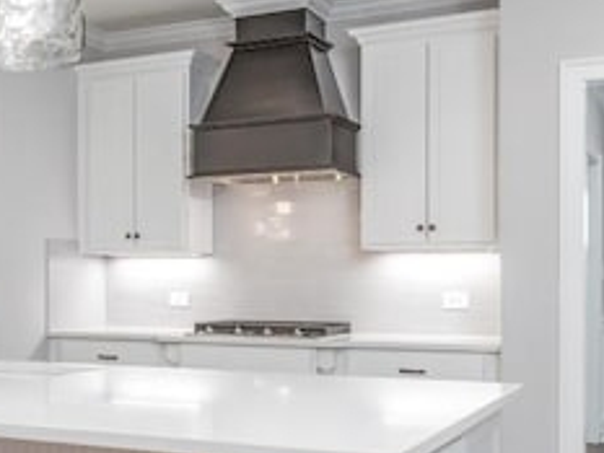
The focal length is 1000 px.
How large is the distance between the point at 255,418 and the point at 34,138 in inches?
149

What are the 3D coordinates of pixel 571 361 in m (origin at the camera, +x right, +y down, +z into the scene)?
(1.11, 0.58, 4.43)

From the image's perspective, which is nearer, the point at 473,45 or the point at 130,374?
the point at 130,374

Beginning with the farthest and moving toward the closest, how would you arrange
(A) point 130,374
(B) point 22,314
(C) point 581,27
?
(B) point 22,314, (C) point 581,27, (A) point 130,374

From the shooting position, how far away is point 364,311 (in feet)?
18.4

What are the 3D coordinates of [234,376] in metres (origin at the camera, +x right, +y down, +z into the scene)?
(-0.20, 0.43, 2.86)

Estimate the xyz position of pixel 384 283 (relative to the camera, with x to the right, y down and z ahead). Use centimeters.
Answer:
(43, 32, 555)

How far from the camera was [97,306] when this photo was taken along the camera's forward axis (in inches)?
238

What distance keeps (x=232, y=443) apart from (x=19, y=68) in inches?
53.9

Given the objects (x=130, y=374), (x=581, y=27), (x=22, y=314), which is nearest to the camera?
(x=130, y=374)

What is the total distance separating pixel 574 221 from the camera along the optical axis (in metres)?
4.48

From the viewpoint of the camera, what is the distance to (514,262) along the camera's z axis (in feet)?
14.9

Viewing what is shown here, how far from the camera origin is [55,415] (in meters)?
2.00

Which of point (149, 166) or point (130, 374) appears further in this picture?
point (149, 166)

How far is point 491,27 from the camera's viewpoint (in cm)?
491

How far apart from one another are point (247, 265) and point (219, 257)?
191mm

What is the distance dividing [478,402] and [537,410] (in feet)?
7.21

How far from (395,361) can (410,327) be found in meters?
0.77

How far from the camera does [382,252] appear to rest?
17.8 feet

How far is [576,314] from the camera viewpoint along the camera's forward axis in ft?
14.6

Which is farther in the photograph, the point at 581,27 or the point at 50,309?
the point at 50,309

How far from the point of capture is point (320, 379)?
9.41 ft

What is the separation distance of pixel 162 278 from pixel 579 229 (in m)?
2.54
